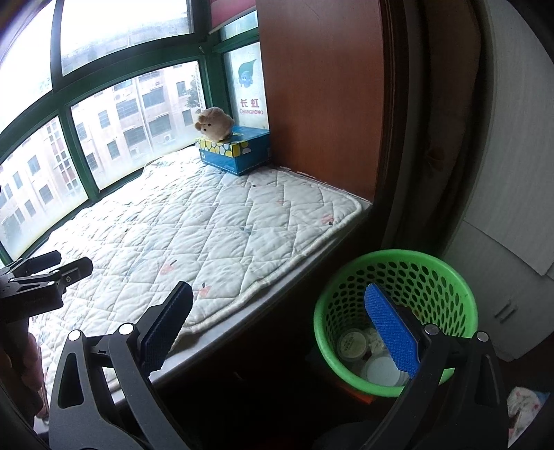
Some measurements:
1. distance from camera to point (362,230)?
Roughly 40.8 cm.
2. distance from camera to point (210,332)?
Roughly 23.3 cm.
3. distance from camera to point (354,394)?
Roughly 33.9 cm.
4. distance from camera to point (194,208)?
Roughly 44.5 cm.
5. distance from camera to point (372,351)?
Roughly 34.5 cm.
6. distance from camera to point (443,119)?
Roughly 40.1 cm.
